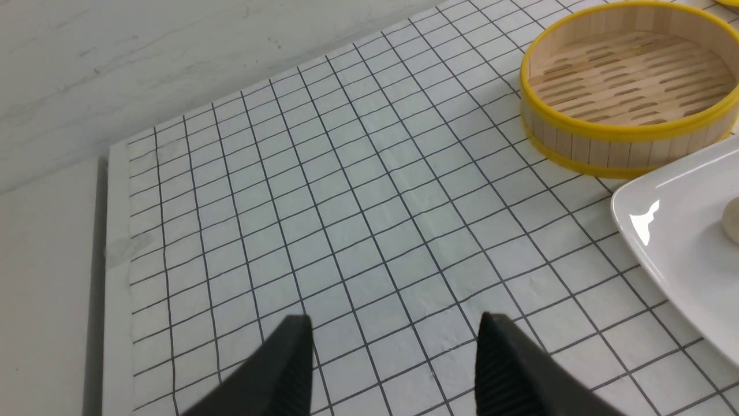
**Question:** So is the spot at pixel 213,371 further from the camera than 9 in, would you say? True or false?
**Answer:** true

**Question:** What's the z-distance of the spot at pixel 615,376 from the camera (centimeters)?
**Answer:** around 43.3 cm

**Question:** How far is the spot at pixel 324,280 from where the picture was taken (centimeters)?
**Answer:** around 57.1 cm

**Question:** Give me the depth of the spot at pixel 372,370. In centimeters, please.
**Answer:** around 49.0 cm

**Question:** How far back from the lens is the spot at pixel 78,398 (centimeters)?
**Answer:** around 55.8 cm

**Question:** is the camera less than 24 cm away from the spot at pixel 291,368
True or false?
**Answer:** true

